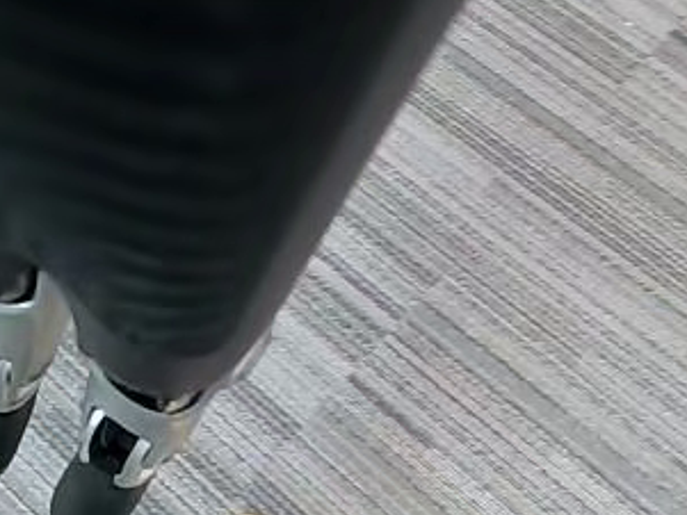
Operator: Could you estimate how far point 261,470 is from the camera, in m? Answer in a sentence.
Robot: The z-distance from the camera to point 261,470 is 0.566 m.
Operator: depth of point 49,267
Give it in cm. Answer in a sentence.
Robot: The depth of point 49,267 is 6.3 cm.
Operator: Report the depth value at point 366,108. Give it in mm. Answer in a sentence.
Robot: Point 366,108 appears at a camera distance of 59 mm.
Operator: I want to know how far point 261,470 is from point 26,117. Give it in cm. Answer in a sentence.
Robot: In the real scene, point 261,470 and point 26,117 are separated by 54.7 cm, point to point.
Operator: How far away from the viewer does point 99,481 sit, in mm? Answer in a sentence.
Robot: Measured from the camera, point 99,481 is 122 mm away.
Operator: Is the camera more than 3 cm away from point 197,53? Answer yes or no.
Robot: Yes.
